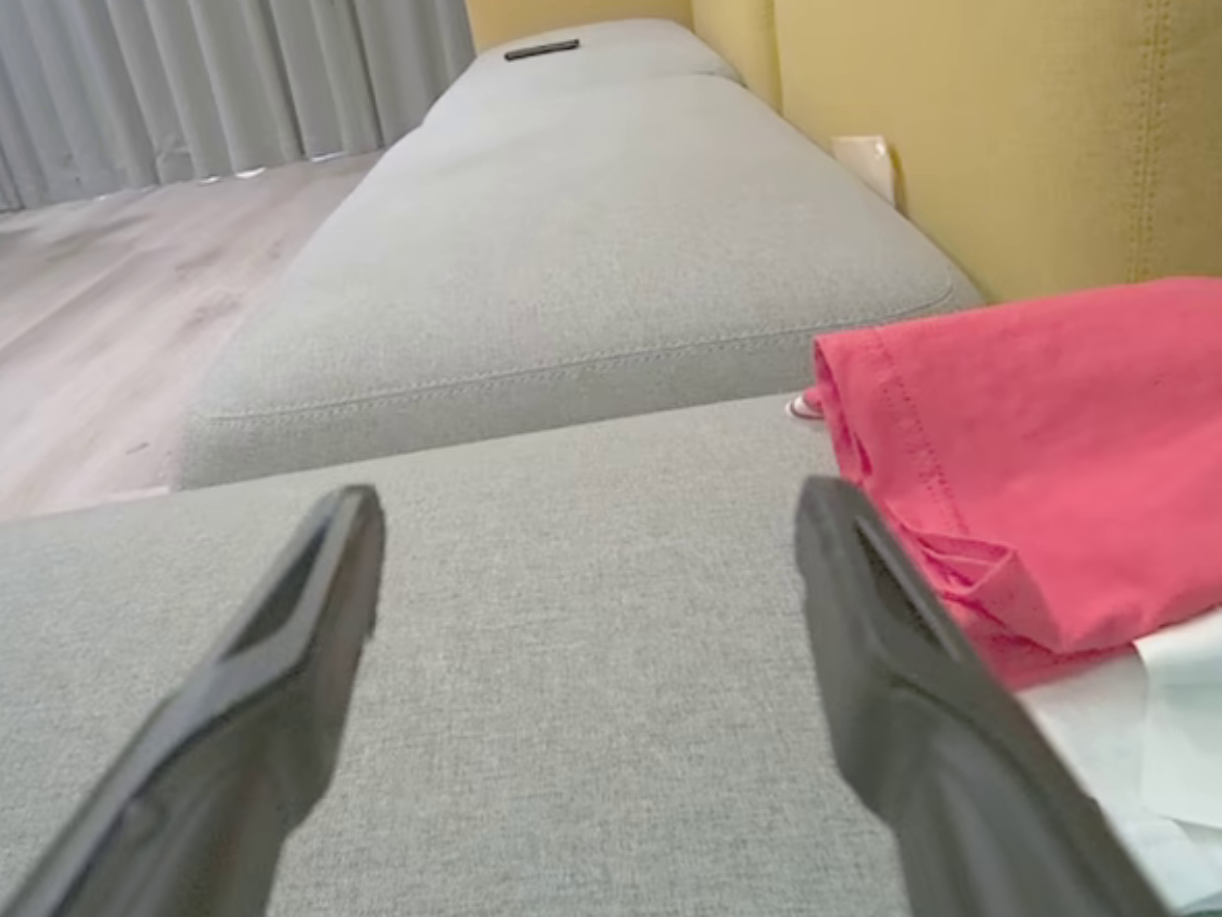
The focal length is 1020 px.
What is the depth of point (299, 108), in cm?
372.2
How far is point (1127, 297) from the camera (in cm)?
28.6
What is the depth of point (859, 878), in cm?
21.5
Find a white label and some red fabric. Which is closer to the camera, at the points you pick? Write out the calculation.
White label: pixel (1214, 669), depth ~ 21.5 cm
Red fabric: pixel (1150, 451), depth ~ 25.9 cm
Compare the depths: 21.5 < 25.9
Closer: white label
